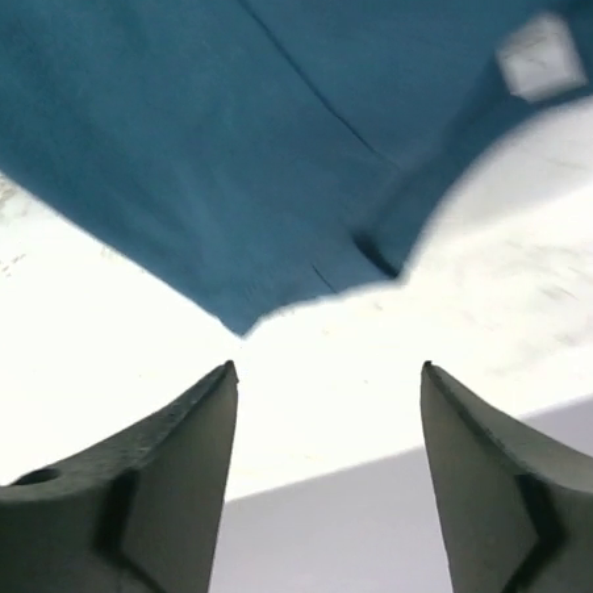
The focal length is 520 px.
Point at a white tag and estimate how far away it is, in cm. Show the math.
Location: (539, 55)
Opposite edges: (501, 72), (573, 45)
Size in pixels = √((573 - 501)² + (72 - 45)²) = 77 px
Actual size ≈ 2.0 cm
Distance = focal length × actual size / size in pixels = 520 × 2.0 / 77 = 13.5 cm
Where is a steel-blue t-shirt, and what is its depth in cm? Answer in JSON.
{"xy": [179, 122], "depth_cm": 13.9}
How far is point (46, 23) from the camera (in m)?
0.12
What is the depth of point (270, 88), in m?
0.14
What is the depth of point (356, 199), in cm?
16.7
